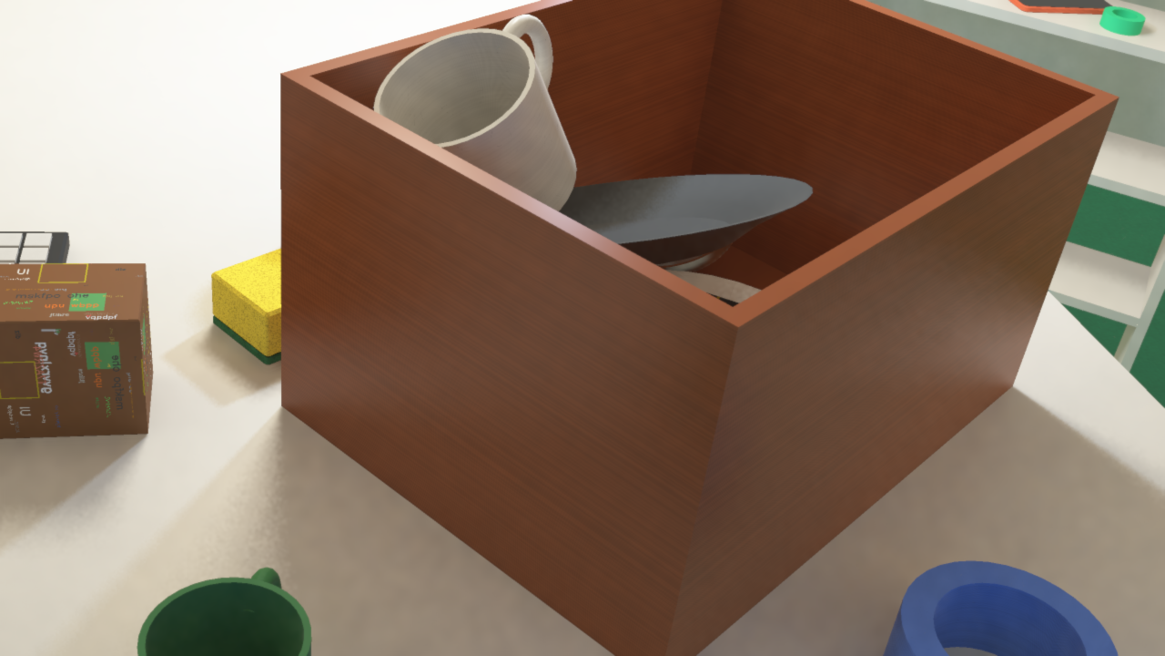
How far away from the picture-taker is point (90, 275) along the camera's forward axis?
78.0cm

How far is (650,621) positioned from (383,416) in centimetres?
19.7

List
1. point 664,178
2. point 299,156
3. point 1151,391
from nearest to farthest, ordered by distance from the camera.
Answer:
point 299,156 → point 664,178 → point 1151,391

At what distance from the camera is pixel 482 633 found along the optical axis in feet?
2.288

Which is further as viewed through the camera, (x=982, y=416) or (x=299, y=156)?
(x=982, y=416)

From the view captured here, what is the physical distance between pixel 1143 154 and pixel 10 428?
5.283ft

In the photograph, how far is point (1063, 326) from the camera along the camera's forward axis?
1023 millimetres

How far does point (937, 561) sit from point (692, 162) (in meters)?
0.396

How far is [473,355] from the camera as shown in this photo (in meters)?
0.685

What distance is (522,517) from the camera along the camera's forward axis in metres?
0.706

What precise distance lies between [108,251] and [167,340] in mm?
119

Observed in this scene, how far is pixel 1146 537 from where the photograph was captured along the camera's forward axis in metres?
0.827

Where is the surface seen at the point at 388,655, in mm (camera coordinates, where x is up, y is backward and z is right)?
(-164, -678, -97)

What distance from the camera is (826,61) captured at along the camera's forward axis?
0.942 metres

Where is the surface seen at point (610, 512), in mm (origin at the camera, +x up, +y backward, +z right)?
(-90, -657, 13)

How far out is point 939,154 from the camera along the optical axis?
2.983ft

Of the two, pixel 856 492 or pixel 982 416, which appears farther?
pixel 982 416

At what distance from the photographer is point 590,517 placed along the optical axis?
0.669 meters

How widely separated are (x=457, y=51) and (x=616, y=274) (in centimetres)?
20.4

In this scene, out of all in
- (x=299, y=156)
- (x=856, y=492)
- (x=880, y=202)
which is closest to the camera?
(x=299, y=156)

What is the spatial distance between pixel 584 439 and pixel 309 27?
2.629 ft

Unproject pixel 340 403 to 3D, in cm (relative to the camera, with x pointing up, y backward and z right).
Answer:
(-4.4, -78.5, -14.0)

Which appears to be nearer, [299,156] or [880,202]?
[299,156]
